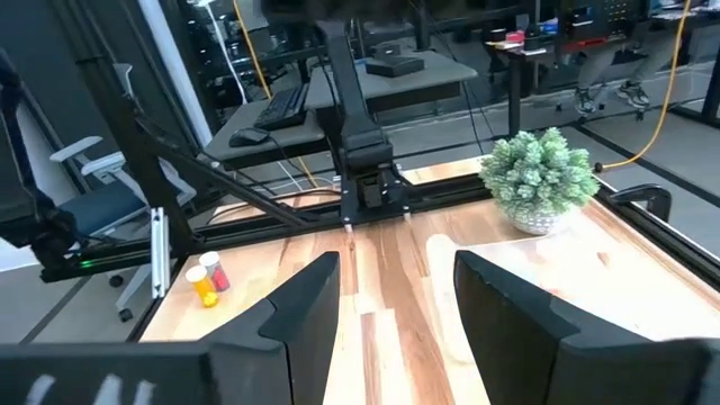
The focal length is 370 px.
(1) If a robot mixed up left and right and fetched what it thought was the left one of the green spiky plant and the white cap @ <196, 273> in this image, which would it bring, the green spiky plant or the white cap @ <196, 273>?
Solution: the green spiky plant
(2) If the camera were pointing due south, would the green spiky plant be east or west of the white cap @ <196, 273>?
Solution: west
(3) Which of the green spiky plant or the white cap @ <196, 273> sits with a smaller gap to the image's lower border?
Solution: the white cap
